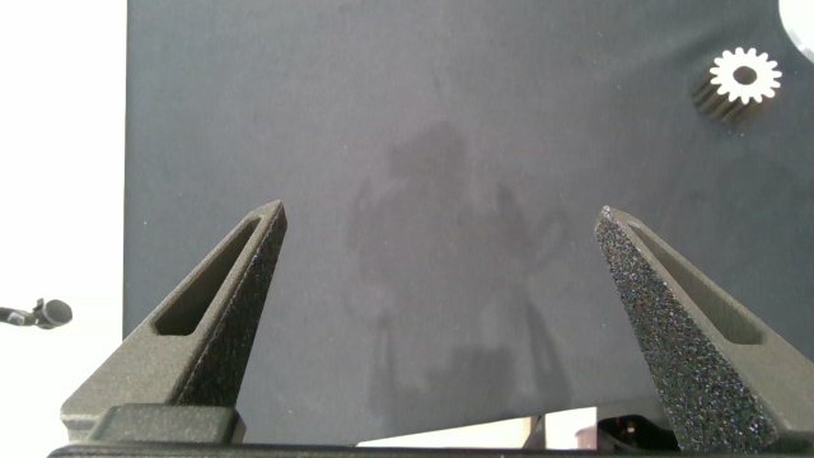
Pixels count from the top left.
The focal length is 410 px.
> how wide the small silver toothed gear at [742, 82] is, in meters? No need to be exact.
0.04m
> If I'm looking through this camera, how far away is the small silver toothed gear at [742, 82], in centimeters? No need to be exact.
28cm
